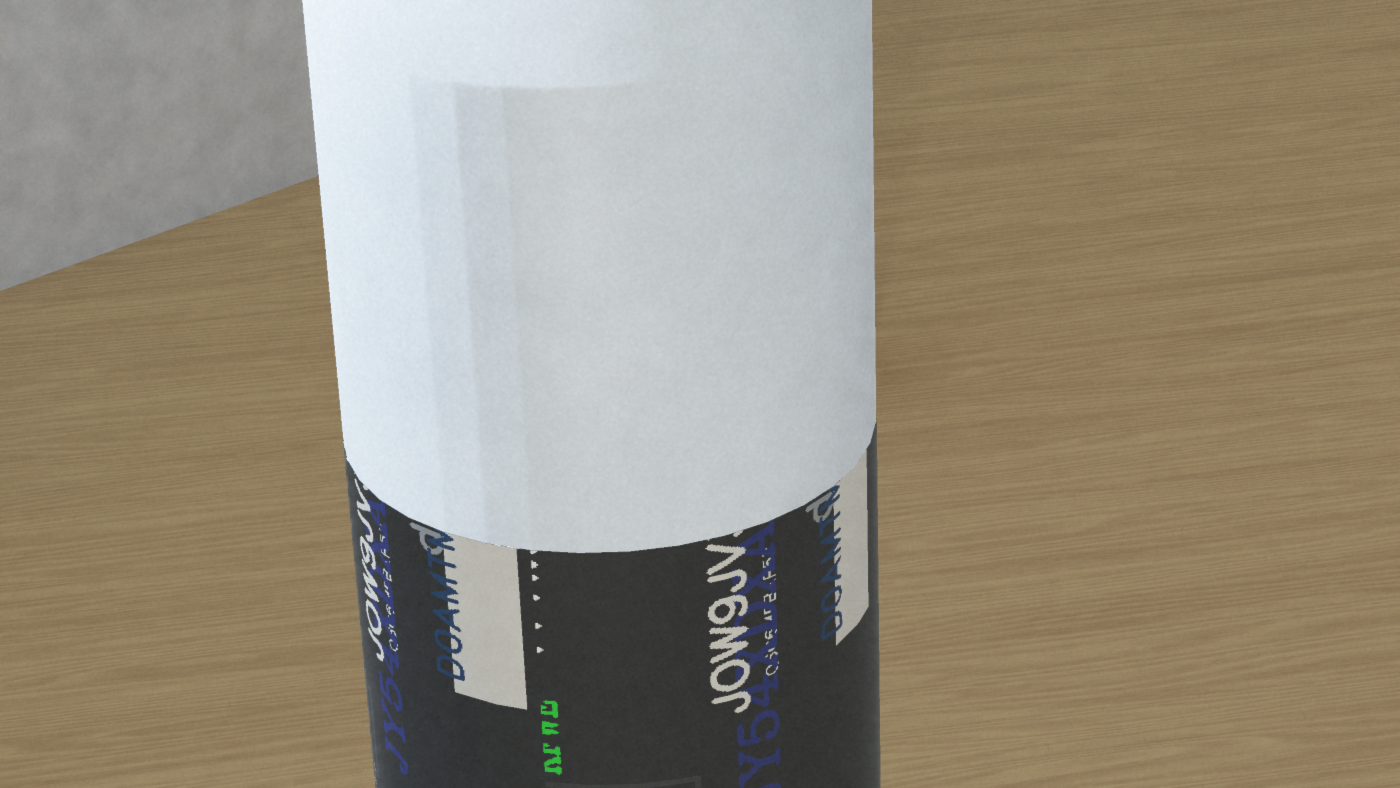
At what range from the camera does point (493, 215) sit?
0.50 m

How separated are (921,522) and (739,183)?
10.412 ft

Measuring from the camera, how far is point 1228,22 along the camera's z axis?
4897 millimetres

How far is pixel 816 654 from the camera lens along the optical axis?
1.814ft

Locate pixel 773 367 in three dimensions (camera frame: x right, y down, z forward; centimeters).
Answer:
(1.1, -0.4, 52.3)

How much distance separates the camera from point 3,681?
344.5cm

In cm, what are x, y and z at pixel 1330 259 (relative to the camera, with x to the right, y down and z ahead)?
(77.4, -16.5, 420.1)

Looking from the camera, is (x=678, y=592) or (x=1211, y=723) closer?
(x=678, y=592)

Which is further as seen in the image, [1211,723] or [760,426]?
[1211,723]

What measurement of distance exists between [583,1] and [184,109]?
12.852 feet

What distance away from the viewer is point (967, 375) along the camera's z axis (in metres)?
3.96

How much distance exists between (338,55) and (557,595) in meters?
0.09

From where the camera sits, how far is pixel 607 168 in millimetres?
497

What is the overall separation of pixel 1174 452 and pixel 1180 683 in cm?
47.2

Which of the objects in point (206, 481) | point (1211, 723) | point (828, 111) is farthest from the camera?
point (206, 481)

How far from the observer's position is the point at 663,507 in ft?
1.72

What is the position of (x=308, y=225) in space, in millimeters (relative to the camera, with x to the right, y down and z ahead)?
(-502, -216, 4389)

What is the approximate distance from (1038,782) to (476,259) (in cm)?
276.9

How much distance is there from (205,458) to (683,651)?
3.35 metres

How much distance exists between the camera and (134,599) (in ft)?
11.74

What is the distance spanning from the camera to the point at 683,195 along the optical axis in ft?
1.65

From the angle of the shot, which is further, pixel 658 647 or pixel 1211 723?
pixel 1211 723

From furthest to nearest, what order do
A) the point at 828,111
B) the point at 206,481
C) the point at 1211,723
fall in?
1. the point at 206,481
2. the point at 1211,723
3. the point at 828,111
